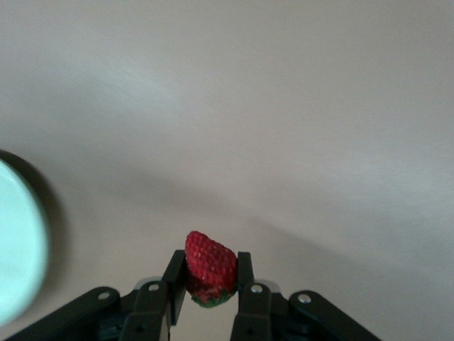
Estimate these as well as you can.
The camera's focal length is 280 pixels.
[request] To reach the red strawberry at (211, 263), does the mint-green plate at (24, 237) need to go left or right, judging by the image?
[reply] right
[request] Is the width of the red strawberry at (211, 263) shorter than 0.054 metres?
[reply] yes
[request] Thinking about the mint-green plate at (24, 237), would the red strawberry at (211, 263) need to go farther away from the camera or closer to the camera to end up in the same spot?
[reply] farther
